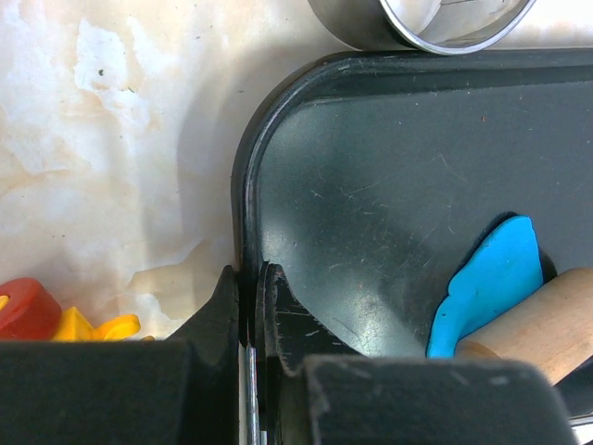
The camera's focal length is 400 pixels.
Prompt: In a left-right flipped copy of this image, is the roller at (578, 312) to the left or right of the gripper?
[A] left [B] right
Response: A

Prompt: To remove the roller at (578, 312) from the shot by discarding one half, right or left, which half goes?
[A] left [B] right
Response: B

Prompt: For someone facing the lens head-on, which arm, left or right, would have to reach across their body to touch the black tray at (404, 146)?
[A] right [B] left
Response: A

